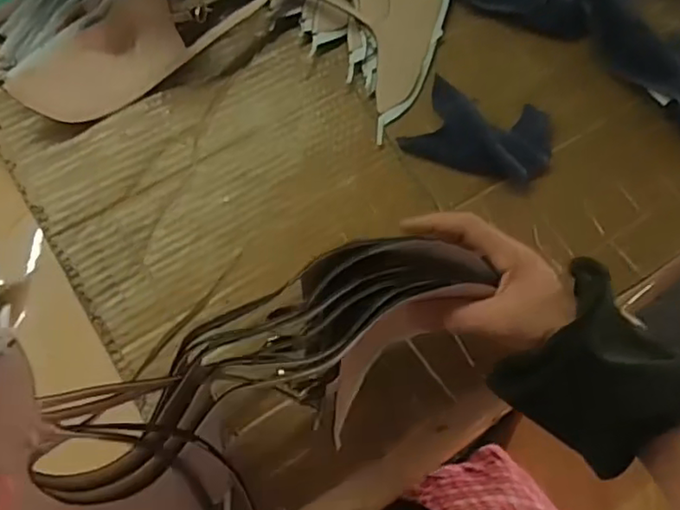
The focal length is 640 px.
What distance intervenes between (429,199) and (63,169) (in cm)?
31.1

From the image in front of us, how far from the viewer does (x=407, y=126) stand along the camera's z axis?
0.571 m

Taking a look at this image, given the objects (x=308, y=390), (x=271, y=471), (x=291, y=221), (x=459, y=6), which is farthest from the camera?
(x=459, y=6)

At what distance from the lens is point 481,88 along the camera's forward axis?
597 mm

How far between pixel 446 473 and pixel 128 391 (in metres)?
0.324

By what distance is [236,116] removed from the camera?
56.8cm

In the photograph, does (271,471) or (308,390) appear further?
(271,471)

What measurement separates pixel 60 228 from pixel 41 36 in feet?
0.506

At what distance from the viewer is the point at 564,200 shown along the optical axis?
0.560 meters

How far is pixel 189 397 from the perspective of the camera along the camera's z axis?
1.304 ft

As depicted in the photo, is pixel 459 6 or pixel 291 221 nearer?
pixel 291 221

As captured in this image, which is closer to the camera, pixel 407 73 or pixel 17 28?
pixel 17 28

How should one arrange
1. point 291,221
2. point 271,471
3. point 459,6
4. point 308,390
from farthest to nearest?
point 459,6
point 291,221
point 271,471
point 308,390

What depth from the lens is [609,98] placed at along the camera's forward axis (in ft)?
1.956

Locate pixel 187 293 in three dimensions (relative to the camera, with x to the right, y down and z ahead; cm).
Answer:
(-12.3, 3.1, 51.0)

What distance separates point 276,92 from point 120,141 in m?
0.143

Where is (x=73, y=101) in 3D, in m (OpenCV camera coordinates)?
(-0.223, -0.128, 0.530)

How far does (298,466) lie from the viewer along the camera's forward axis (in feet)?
1.536

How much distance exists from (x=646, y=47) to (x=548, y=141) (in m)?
0.139

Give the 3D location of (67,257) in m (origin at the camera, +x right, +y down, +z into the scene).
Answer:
(-0.221, 0.002, 0.513)

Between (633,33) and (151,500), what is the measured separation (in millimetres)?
583

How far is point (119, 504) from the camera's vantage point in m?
0.410

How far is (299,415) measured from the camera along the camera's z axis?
18.57 inches
